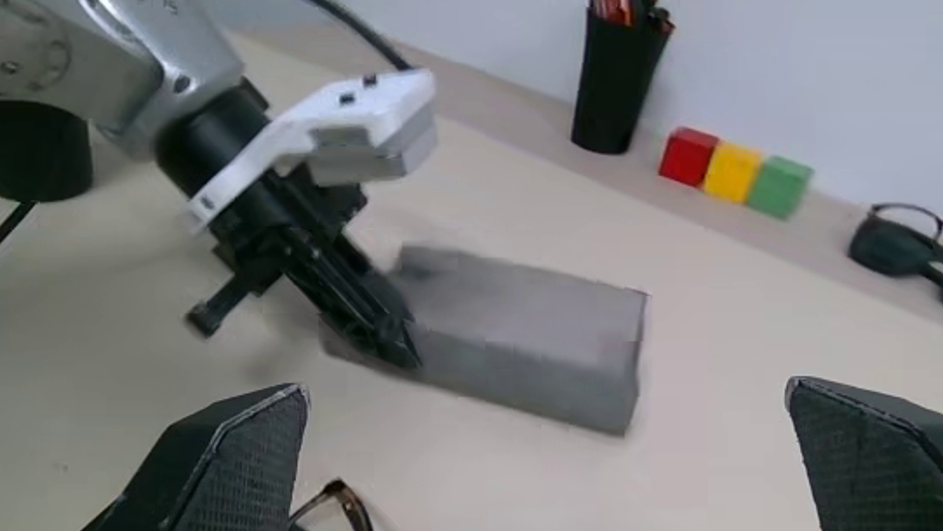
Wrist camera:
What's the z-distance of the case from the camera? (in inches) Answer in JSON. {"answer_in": 12.3}
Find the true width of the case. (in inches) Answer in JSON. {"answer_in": 4.3}
